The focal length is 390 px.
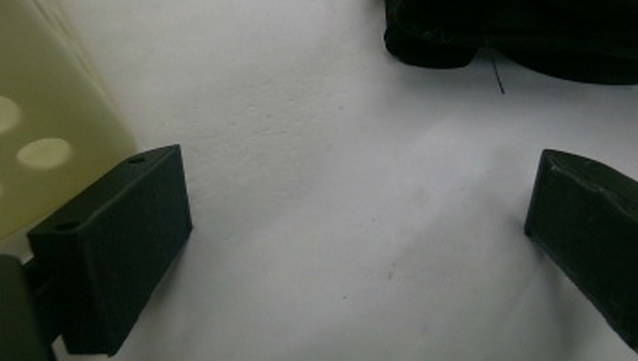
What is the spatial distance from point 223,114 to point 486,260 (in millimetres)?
81

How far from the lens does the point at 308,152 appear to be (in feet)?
0.350

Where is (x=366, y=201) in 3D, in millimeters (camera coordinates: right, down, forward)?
(13, 6, 101)

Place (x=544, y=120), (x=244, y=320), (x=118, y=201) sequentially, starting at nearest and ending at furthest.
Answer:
1. (x=118, y=201)
2. (x=244, y=320)
3. (x=544, y=120)

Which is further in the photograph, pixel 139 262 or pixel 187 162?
pixel 187 162

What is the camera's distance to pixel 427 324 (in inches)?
3.46

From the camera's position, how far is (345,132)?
109 millimetres

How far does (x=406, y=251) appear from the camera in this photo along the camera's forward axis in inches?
3.73

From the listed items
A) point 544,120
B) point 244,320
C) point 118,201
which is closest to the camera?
point 118,201

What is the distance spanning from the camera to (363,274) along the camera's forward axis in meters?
0.093

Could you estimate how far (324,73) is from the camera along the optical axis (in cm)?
11.8

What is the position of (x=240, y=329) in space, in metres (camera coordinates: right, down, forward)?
(-0.018, 0.034, 0.088)

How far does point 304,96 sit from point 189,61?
3.8 centimetres

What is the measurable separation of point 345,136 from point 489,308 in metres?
0.057

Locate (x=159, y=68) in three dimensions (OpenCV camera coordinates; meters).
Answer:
(-0.049, -0.034, 0.119)

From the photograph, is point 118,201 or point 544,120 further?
point 544,120

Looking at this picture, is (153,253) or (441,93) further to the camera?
(441,93)

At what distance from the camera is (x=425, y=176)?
10.3 cm

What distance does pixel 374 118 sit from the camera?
0.111 meters

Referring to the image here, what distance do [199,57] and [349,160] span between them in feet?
0.190

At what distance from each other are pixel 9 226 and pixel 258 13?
92 mm

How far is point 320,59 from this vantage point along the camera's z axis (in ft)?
0.395

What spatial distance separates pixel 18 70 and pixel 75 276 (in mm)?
39
